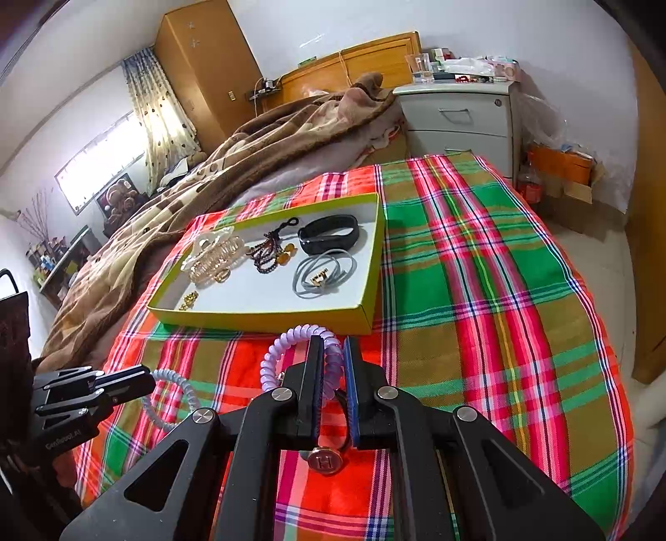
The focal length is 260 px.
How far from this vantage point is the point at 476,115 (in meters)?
0.570

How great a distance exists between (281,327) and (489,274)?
172 millimetres

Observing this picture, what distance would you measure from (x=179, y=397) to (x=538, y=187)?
44.91 inches

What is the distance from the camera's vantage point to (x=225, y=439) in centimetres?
6.2

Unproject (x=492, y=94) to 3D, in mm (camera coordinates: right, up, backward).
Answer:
(467, 537, -484)

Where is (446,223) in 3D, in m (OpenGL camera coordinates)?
(0.115, 0.056, -0.235)

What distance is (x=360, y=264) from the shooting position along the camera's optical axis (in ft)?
0.768

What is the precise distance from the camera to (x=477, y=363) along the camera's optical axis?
137mm

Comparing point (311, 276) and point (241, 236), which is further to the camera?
point (241, 236)

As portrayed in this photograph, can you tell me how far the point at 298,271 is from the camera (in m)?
0.256

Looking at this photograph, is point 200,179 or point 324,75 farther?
point 324,75

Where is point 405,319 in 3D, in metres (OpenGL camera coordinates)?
(0.054, -0.029, -0.180)

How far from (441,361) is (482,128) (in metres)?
0.790

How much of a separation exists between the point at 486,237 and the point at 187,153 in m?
2.782

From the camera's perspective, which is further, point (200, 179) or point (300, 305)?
point (200, 179)

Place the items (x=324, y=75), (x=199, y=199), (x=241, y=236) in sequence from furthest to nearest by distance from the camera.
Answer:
(x=324, y=75) → (x=199, y=199) → (x=241, y=236)

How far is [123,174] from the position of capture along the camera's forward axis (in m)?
1.713

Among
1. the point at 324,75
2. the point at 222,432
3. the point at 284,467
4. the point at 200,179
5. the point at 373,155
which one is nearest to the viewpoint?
the point at 222,432

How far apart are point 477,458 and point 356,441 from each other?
3.6cm

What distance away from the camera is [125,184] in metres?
1.697

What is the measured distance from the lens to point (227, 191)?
608mm

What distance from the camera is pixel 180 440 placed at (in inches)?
2.05

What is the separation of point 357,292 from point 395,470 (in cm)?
16.5
